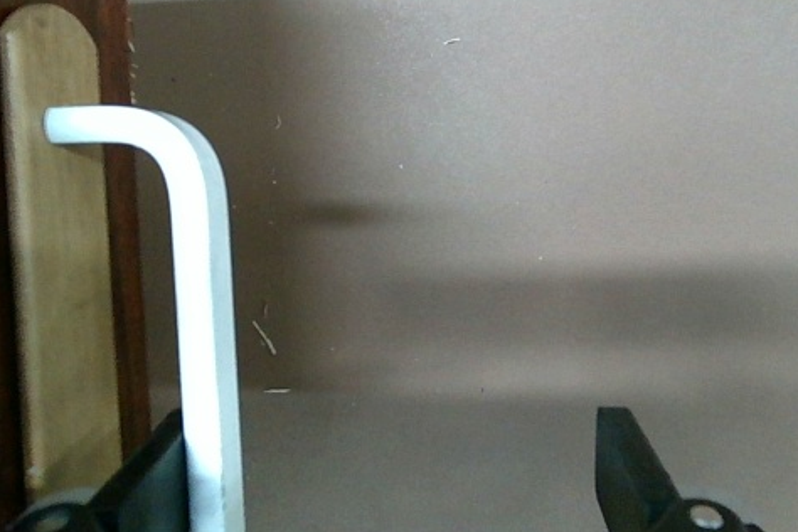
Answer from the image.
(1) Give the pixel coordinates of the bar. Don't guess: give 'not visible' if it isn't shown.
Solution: (206, 322)
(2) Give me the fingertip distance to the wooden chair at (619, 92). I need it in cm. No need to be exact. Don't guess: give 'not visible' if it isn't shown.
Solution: not visible
